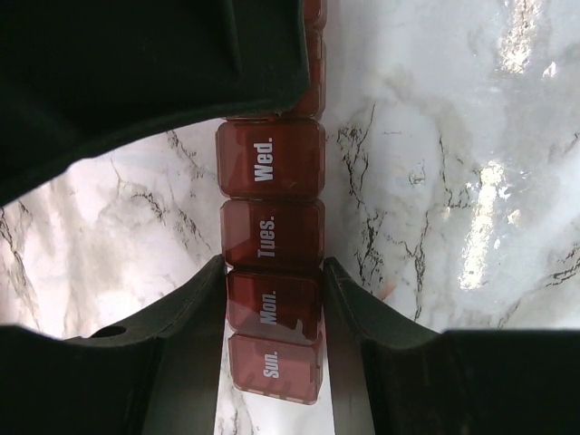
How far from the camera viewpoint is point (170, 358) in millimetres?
78

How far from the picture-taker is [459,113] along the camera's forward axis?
12.8cm

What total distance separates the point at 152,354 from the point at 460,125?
0.12 metres

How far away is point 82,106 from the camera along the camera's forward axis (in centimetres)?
5.2

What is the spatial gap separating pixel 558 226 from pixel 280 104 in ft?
0.36

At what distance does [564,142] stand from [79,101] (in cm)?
14.4

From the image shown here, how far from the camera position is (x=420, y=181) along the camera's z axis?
13.7 cm

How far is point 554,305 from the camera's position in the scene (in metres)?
0.14

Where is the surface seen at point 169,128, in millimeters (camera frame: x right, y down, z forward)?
(-23, -18, 66)

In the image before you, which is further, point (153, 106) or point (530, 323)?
point (530, 323)

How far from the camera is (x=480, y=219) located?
134 millimetres

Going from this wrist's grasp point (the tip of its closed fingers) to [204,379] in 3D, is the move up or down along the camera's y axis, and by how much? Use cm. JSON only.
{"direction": "down", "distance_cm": 2.8}

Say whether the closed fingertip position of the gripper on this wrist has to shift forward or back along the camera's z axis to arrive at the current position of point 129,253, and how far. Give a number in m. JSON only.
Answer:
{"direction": "forward", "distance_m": 0.033}

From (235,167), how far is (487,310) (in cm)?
11.5

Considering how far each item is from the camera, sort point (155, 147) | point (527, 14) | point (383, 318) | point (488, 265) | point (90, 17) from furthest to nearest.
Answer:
1. point (155, 147)
2. point (488, 265)
3. point (527, 14)
4. point (383, 318)
5. point (90, 17)

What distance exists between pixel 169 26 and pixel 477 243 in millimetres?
127

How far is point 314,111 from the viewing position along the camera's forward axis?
0.404 ft

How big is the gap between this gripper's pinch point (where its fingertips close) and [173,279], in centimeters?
6.2

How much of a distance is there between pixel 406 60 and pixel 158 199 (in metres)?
0.12

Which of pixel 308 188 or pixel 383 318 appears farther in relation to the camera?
pixel 308 188

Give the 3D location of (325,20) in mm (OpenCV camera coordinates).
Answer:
(12, -74, 129)

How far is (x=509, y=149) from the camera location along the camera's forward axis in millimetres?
126

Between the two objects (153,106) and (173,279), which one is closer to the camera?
(153,106)

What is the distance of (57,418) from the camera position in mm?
47

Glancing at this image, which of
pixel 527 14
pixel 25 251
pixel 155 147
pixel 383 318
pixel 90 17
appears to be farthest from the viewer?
pixel 25 251

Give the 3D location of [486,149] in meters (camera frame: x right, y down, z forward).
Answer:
(0.071, -0.026, 0.128)

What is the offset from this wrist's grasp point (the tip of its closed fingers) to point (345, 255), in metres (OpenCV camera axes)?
(0.029, -0.005, 0.003)
